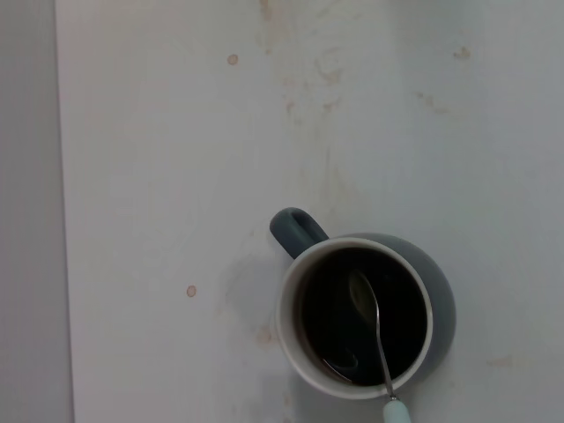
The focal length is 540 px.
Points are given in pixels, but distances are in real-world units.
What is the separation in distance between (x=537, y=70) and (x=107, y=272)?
1.150ft

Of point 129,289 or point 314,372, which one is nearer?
point 314,372

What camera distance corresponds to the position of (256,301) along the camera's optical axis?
15.49 inches

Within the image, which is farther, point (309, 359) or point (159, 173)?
point (159, 173)

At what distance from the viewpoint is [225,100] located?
16.85 inches

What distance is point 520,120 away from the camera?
0.34 meters

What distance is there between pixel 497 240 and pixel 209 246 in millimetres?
205

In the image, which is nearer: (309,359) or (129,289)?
(309,359)

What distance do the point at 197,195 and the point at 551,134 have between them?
251 mm

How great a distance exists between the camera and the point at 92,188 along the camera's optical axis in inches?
18.23

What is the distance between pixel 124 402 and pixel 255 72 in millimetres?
277

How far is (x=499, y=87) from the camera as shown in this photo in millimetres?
353

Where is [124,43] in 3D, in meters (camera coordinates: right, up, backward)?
(-0.132, 0.149, -0.473)

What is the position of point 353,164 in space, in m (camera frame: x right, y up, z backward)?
(0.055, 0.035, -0.381)

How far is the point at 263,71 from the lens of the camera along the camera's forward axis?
0.42 m

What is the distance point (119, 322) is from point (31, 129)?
171mm

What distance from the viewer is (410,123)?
1.216ft

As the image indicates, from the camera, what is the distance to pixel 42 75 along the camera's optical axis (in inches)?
18.02

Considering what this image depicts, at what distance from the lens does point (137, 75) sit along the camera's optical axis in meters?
0.46

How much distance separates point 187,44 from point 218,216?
150 mm

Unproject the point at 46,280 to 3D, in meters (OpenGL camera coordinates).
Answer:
(-0.180, -0.052, -0.425)
